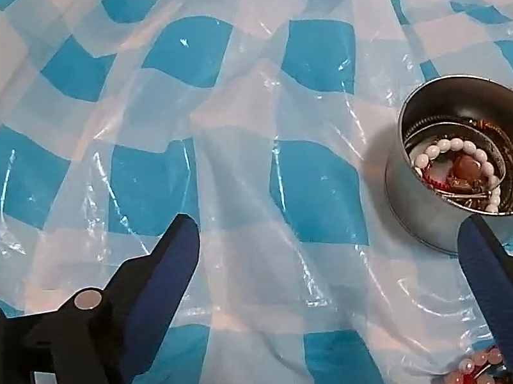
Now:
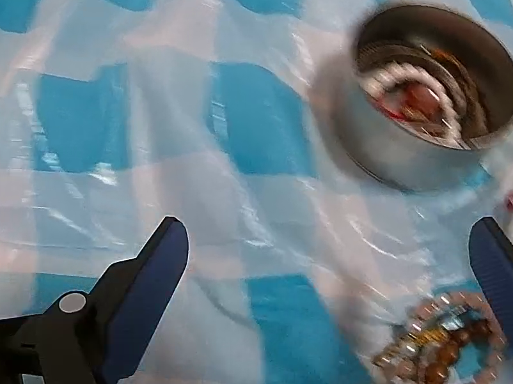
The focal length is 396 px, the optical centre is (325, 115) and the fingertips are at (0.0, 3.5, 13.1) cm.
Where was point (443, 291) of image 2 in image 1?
[482, 345]
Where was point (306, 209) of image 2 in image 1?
[360, 273]
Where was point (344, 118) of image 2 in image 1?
[394, 189]
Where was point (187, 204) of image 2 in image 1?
[253, 268]
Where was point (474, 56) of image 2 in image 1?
out of view
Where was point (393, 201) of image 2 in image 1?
[441, 265]
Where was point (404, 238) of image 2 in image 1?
[449, 298]
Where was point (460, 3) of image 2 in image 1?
[503, 72]
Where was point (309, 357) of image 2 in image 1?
out of view
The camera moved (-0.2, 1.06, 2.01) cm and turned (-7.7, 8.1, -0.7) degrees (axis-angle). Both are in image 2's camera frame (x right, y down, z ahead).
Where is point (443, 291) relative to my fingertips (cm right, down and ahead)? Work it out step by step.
Match in image 1: (482, 345)
Lens distortion: too large to triangulate
Depth: about 16.5 cm
Right of the camera: about 5.5 cm
Down from the camera: about 8.2 cm
From the fingertips = (right, down, depth) - fingertips = (5.5, 8.2, 16.5) - (0.0, 3.5, 13.1) = (5.5, 4.7, 3.4) cm
Would the fingertips close on that exact spot? no
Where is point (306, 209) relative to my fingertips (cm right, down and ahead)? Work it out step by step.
Match in image 1: (360, 273)
Lens distortion: small
Corrected for the turn = (360, 273) rotated by (7.7, -8.1, 0.7) degrees = (302, 214)
Parallax in y = 214 - 209 = 5 px, too small to triangulate
Depth: about 17.0 cm
Right of the camera = (x - centre x) * depth / focal length = (306 - 325) * 17.0 / 396 = -0.8 cm
Down from the camera = (y - centre y) * depth / focal length = (209 - 115) * 17.0 / 396 = 4.0 cm
From the fingertips = (right, down, depth) - fingertips = (-0.8, 4.0, 17.0) - (0.0, 3.5, 13.1) = (-0.8, 0.5, 3.9) cm
Would the fingertips close on that exact spot? no
